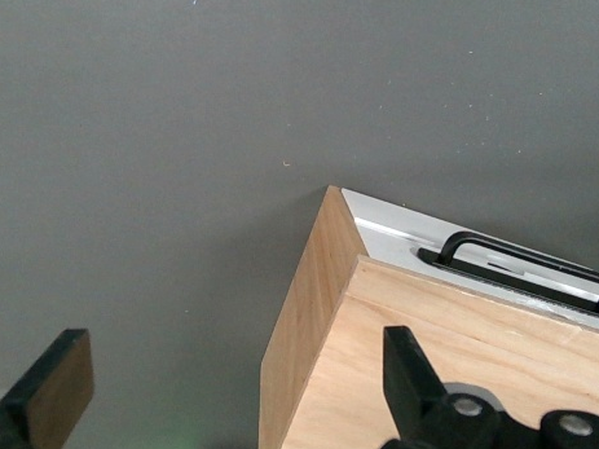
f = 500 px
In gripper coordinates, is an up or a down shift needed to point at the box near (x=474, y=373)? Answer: Down.
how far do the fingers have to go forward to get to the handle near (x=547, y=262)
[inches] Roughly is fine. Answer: ~10in.
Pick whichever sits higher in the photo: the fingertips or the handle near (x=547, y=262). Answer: The handle near (x=547, y=262).
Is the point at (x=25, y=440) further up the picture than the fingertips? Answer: No.
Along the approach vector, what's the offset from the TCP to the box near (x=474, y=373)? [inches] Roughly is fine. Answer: ~9in.
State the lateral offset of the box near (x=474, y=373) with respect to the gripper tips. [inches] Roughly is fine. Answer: 7in to the right.
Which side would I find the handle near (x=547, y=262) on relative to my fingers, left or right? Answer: Right.
